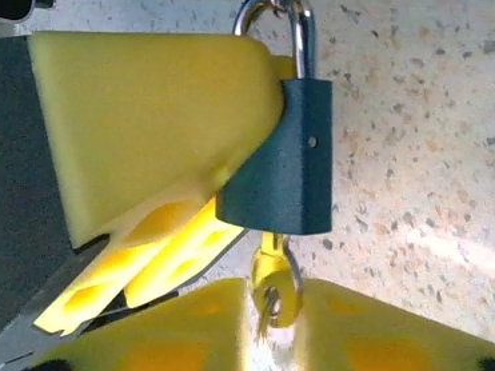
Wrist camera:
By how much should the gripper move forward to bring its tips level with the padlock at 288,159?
The padlock at 288,159: 0.5 centimetres.
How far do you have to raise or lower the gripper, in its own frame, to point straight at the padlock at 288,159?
The gripper should go 2.7 centimetres up.
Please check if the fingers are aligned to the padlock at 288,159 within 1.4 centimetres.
No
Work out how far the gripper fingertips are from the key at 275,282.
About 0.5 centimetres straight-line.
